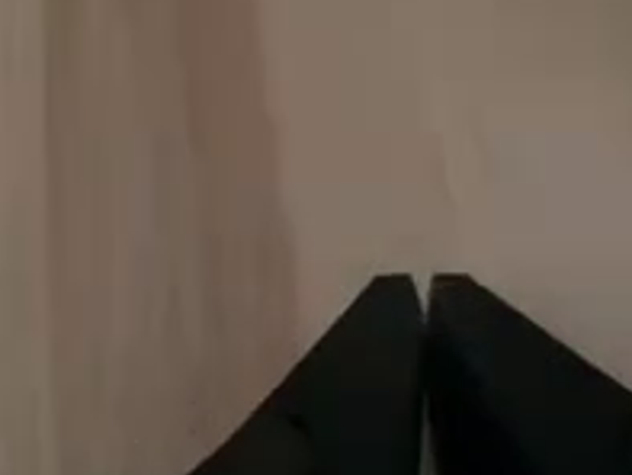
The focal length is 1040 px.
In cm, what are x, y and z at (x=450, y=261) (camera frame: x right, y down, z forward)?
(1.4, 0.2, 10.9)

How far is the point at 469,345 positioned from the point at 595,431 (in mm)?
18

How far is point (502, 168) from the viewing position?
0.112 metres

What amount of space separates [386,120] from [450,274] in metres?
0.019

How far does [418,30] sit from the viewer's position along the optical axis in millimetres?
118

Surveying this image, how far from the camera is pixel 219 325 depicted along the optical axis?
11.0 cm

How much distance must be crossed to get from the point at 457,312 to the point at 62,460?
4.4 centimetres

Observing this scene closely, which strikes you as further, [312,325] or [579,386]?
[312,325]

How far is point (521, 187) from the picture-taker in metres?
0.111

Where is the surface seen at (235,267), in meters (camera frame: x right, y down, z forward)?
(-0.008, 0.003, 0.112)

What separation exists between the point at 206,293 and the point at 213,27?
1.26 inches

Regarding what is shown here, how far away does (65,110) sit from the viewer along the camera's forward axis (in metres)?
0.120

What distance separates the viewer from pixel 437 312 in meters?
0.096

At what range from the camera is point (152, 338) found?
0.363ft

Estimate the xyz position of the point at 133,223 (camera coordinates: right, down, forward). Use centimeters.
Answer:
(-2.0, -0.2, 11.5)

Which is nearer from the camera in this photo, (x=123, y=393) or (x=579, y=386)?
(x=579, y=386)

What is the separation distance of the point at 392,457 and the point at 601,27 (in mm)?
66

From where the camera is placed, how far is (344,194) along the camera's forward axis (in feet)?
0.370

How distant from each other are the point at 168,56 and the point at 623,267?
5.6 cm

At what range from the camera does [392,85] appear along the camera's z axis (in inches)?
4.57
